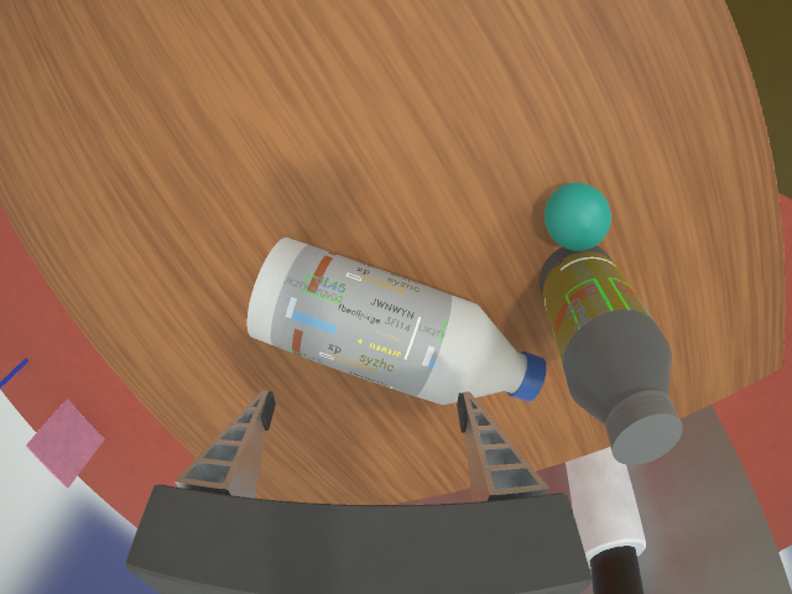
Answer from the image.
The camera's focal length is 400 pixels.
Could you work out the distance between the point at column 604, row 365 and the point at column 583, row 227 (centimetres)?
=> 7.5
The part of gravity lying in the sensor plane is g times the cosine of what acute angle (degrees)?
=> 59
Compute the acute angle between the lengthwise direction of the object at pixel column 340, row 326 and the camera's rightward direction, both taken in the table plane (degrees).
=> 17
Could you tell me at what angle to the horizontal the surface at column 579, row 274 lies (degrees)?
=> 90
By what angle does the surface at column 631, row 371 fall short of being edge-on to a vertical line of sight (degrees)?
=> 26
